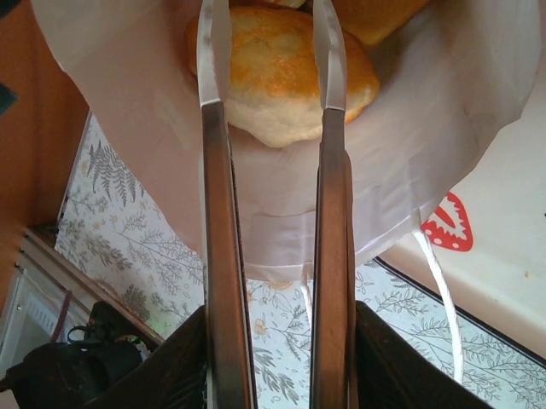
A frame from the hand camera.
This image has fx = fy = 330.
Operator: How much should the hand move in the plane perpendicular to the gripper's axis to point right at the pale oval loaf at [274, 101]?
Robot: Left by 3 millimeters, up by 36 millimeters.
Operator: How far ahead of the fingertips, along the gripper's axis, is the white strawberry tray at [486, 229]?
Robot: About 162 millimeters.
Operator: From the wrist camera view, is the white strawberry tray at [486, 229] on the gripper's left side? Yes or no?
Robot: No.
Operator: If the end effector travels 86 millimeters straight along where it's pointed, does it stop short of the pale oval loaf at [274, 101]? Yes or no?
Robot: Yes.
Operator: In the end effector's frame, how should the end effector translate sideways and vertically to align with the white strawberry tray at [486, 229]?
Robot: Right by 171 millimeters, down by 66 millimeters.
